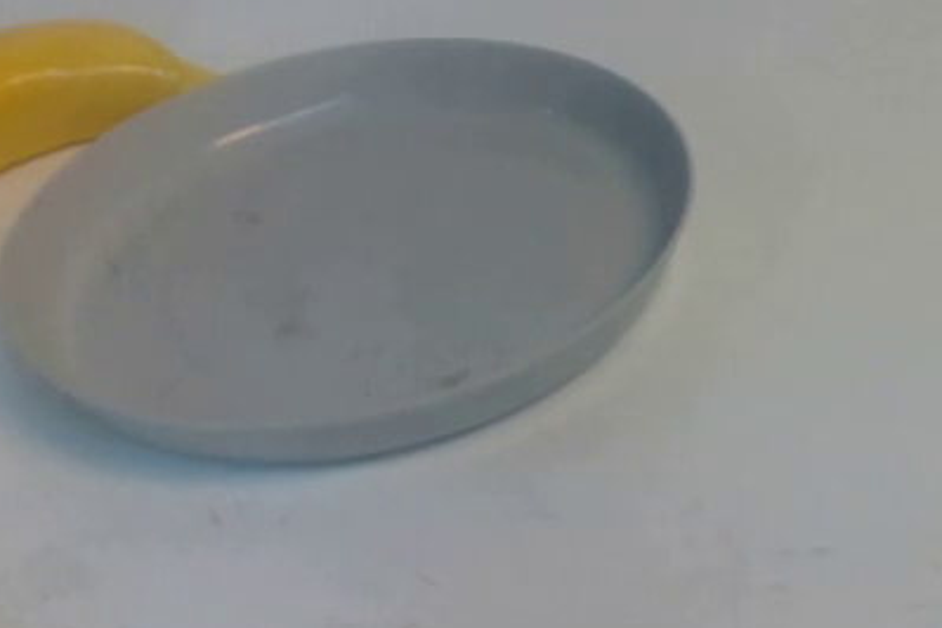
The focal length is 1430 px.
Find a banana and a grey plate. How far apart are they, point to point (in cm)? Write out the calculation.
Banana: at (15, 93), depth: about 46.1 cm
Grey plate: at (352, 251), depth: about 42.0 cm
Offset in the image plane: about 12.8 cm
Depth offset = 46.1 - 42.0 = 4.1 cm
Total distance = sqrt(offset in the image plane^2 + depth offset^2) = sqrt(12.8^2 + 4.1^2) = 13.4 cm
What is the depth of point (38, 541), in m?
0.337
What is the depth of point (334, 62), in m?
0.489
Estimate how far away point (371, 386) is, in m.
0.371
